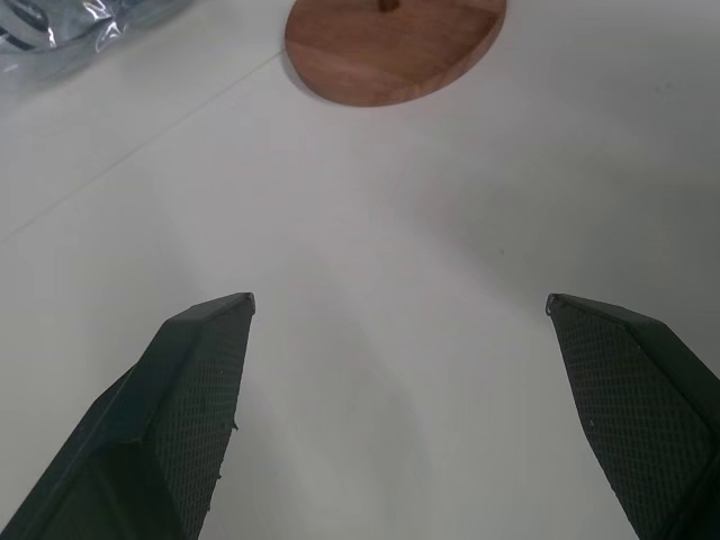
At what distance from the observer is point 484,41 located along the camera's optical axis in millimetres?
260

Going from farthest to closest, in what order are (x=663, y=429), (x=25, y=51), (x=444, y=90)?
(x=25, y=51), (x=444, y=90), (x=663, y=429)

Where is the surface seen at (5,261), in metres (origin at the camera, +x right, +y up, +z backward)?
(-0.266, 0.008, -0.328)

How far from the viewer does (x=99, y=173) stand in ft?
1.09

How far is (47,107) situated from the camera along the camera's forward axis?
388 mm

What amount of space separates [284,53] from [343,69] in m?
0.07

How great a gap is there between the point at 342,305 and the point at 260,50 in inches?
8.82

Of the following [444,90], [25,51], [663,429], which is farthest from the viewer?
[25,51]

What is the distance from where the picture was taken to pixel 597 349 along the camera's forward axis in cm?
8.3

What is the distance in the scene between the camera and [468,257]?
0.704ft

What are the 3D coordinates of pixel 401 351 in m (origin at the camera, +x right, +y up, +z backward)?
(0.019, -0.037, -0.204)

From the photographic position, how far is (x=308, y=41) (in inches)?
11.48

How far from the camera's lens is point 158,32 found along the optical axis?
0.38 metres

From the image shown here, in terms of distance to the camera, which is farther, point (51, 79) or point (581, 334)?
point (51, 79)

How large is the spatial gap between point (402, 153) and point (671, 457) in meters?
0.21

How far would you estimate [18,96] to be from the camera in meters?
0.41

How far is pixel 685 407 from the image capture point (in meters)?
0.06

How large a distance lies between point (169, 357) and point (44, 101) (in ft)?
1.46

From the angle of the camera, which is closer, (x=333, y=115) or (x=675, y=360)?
(x=675, y=360)

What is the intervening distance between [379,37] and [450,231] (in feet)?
0.46

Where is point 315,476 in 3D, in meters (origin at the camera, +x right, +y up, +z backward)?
(-0.019, -0.086, -0.185)

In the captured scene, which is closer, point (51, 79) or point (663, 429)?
point (663, 429)
